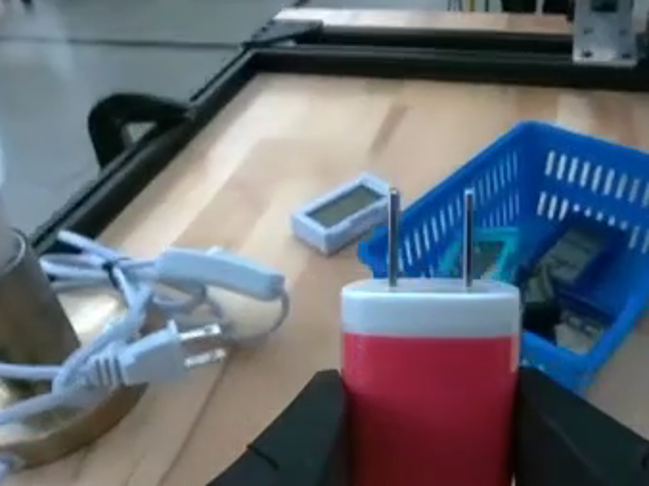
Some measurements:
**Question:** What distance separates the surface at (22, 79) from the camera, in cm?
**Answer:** 310.2 centimetres from the camera.

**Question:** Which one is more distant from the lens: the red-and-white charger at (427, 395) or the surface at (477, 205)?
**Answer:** That would be the surface at (477, 205).

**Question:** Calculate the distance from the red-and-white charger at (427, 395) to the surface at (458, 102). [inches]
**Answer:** Estimated: 17.5 inches.

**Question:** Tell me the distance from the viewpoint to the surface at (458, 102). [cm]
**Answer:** The surface at (458, 102) sits about 50.3 centimetres away.

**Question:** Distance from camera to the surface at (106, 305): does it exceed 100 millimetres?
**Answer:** Yep.

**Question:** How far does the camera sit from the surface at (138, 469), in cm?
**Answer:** It's roughly 26.0 centimetres from the lens.

